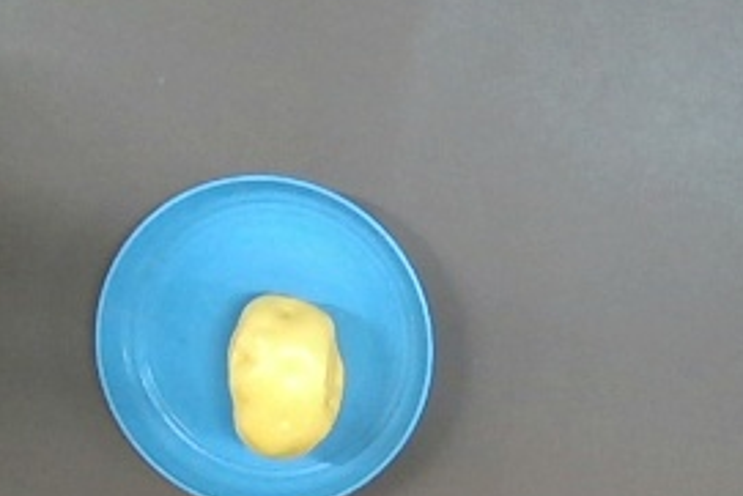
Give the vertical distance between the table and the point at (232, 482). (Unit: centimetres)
Around 1.5 cm.
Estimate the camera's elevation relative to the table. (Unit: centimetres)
Around 62.0 cm.
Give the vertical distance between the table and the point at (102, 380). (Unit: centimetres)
Around 2.2 cm.
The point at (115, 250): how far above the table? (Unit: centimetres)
Around 0.0 cm.
